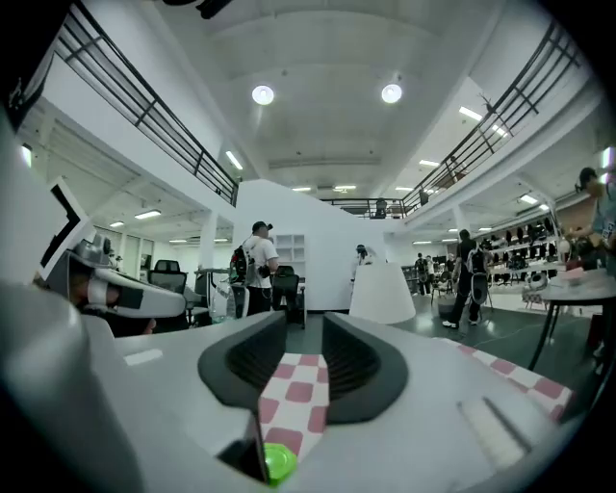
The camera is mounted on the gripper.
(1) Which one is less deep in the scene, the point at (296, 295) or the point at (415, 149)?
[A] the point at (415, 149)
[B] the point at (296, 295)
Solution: [B]
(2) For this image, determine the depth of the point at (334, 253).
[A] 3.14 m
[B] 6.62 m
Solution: [A]
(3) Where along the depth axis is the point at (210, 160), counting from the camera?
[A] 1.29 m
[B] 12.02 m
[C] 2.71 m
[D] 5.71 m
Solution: [C]
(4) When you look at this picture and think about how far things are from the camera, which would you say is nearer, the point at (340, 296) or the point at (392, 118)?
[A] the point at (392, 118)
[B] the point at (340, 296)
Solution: [B]
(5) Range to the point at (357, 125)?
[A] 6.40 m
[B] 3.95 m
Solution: [B]
